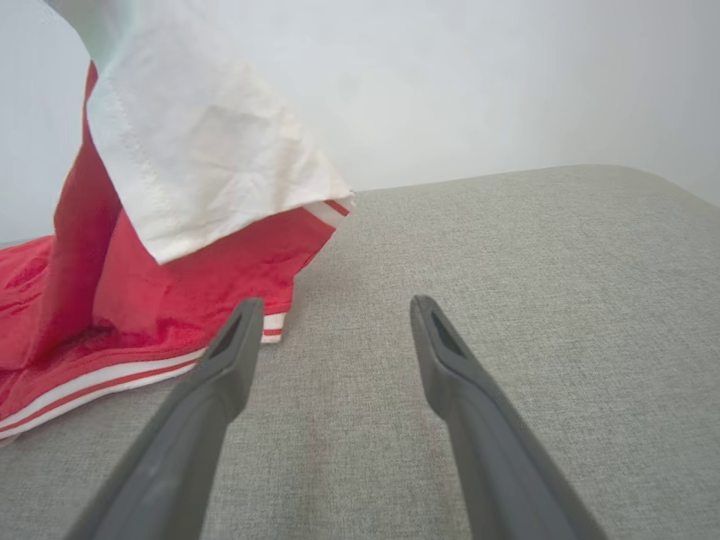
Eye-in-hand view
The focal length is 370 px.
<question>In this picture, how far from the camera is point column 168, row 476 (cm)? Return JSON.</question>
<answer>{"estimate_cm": 5.8}</answer>
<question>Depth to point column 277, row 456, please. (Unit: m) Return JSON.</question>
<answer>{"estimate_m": 0.166}</answer>
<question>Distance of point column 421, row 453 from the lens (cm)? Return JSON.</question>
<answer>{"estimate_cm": 16.1}</answer>
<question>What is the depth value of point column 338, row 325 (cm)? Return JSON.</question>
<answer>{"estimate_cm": 23.1}</answer>
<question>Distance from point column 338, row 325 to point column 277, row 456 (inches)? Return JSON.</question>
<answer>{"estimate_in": 3.4}</answer>
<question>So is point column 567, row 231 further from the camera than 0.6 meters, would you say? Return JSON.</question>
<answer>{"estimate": false}</answer>
